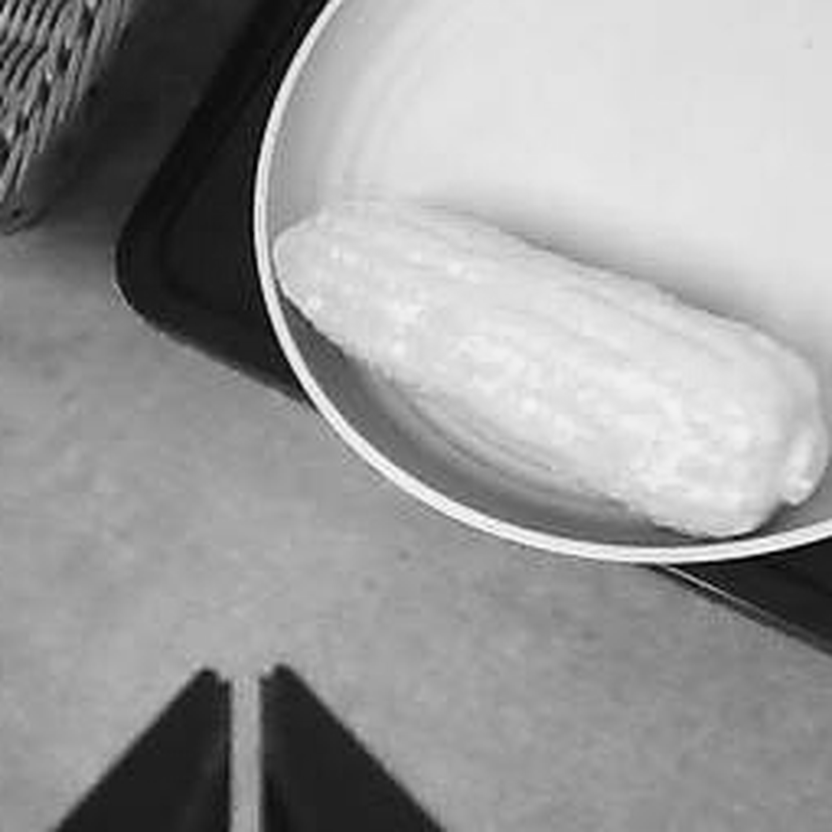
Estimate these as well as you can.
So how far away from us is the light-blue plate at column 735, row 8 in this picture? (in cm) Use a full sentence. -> From where the picture was taken, the light-blue plate at column 735, row 8 is about 37.5 cm away.
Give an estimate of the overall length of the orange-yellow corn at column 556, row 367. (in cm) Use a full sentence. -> At full length, the orange-yellow corn at column 556, row 367 measures close to 13.3 cm.
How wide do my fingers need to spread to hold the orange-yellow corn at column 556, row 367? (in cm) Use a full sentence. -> The breadth of the orange-yellow corn at column 556, row 367 is about 4.3 cm.
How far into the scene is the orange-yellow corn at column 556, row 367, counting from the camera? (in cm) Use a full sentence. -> The range from the camera to the orange-yellow corn at column 556, row 367 is 31.0 cm.
